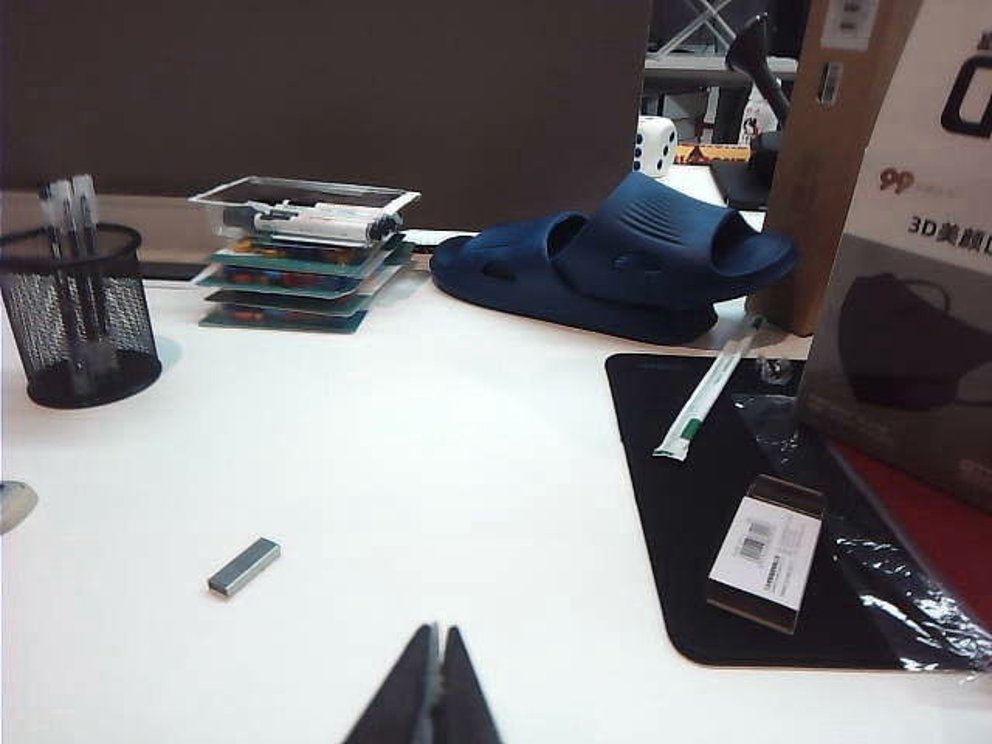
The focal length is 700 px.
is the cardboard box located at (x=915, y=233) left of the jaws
No
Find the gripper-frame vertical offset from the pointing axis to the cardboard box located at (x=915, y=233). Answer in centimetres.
The gripper's vertical error to the cardboard box located at (x=915, y=233), expressed in its own frame, is 4.9 cm down.
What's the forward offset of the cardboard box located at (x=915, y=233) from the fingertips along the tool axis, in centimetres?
The cardboard box located at (x=915, y=233) is 29.1 cm ahead.
